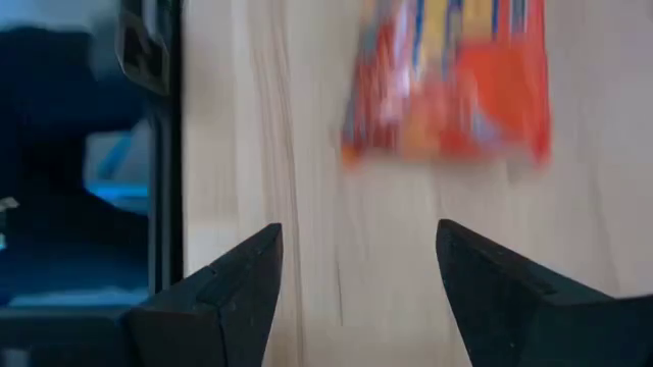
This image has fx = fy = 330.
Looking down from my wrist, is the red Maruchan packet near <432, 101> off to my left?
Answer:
no
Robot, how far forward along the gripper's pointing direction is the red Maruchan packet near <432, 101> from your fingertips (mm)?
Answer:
106 mm
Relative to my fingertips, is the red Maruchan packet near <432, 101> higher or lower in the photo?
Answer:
higher
